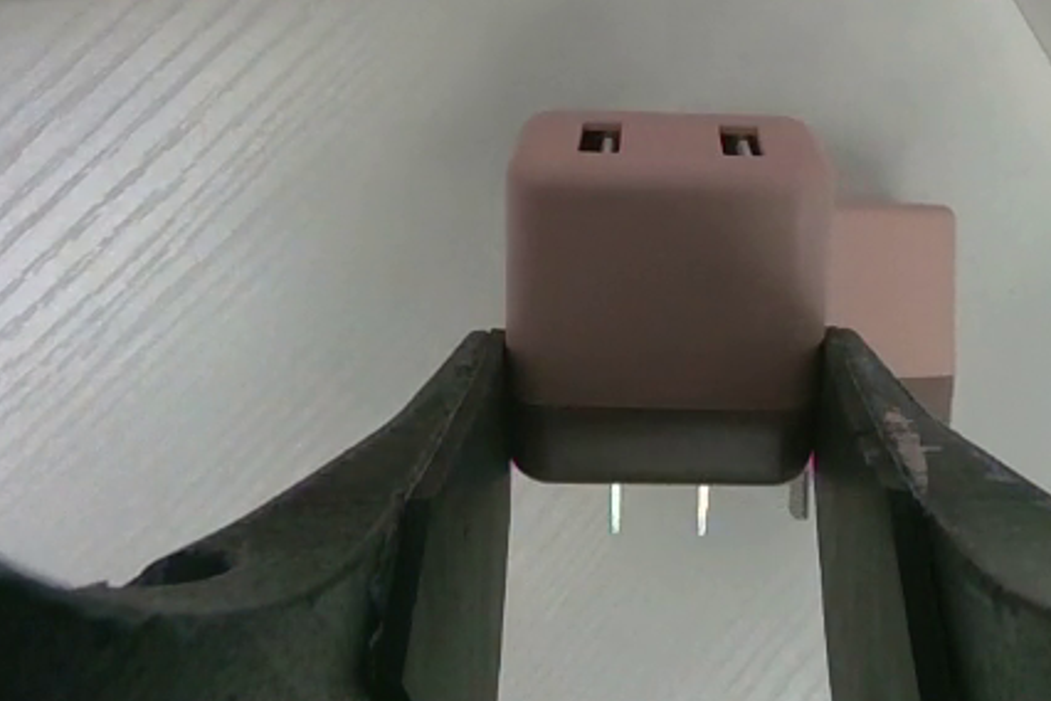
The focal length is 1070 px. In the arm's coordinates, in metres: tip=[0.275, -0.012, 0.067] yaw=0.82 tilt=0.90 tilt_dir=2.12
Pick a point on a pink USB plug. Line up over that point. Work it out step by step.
Pink USB plug: at (684, 255)
Where the gripper would land: (668, 356)
Error right in the picture: about -0.004 m
Error up in the picture: about 0.015 m
Picture right, in the arm's axes = (cos(yaw), sin(yaw)) = (cos(0.82), sin(0.82)) = (0.682, 0.731)
Picture up, in the arm's axes = (-sin(yaw), cos(yaw)) = (-0.731, 0.682)
Move = error right * picture right + error up * picture up = -0.004 * (0.682, 0.731) + 0.015 * (-0.731, 0.682) = (-0.014, 0.007) m
New position = tip + move = (0.275, -0.012) + (-0.014, 0.007) = (0.261, -0.005) m
Distance to move = sqrt((-0.014)^2 + 0.007^2) = 0.016 m
Lined up already (within 0.02 m)? 0.016 < 0.02, so yes
